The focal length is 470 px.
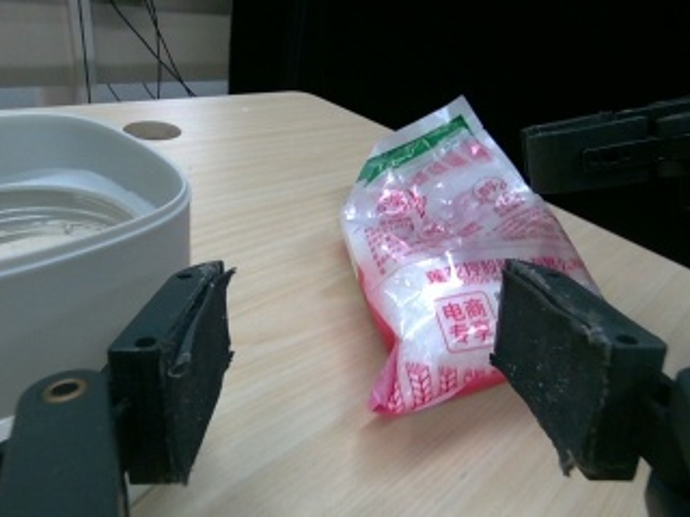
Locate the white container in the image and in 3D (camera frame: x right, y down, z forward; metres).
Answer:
(9,268), at (-0.059, 0.002, 0.080)

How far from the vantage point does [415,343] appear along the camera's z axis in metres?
0.19

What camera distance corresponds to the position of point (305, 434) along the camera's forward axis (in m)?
0.19

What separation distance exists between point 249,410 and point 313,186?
9.05 inches

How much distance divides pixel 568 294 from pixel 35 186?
144 millimetres

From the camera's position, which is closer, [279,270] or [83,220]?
[83,220]

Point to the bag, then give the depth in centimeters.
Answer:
[453, 248], 22.4 centimeters

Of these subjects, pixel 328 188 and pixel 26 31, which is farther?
pixel 26 31

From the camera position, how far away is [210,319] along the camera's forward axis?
0.09m

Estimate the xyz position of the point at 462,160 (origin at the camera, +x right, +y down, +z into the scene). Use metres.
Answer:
(0.077, -0.065, 0.311)

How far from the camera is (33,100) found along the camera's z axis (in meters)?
1.41

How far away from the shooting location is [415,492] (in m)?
0.17

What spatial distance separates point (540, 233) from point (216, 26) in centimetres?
169.9

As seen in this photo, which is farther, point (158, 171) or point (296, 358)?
point (296, 358)

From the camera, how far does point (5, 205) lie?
13.1 centimetres

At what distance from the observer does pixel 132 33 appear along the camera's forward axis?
1.47 meters

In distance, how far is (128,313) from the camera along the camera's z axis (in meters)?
0.09

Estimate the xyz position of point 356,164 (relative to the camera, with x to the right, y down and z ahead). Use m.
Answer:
(0.011, -0.088, 0.442)

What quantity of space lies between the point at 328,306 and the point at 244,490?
112 mm
